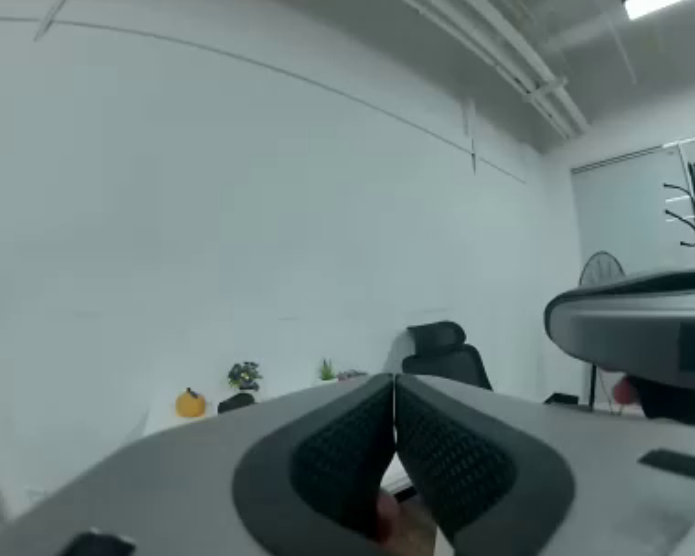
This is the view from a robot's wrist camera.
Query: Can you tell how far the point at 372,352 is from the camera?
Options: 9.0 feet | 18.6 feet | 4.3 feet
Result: 4.3 feet
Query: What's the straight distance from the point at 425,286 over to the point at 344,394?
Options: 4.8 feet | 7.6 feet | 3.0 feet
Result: 4.8 feet
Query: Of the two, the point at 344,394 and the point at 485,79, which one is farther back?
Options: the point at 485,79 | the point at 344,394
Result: the point at 485,79
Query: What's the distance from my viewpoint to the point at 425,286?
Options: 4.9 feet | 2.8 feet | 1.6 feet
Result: 4.9 feet
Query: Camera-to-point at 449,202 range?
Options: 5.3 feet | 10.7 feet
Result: 5.3 feet
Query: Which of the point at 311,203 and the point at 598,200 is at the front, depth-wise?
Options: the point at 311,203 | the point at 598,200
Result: the point at 311,203
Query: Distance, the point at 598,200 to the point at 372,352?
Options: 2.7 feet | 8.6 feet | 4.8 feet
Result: 8.6 feet
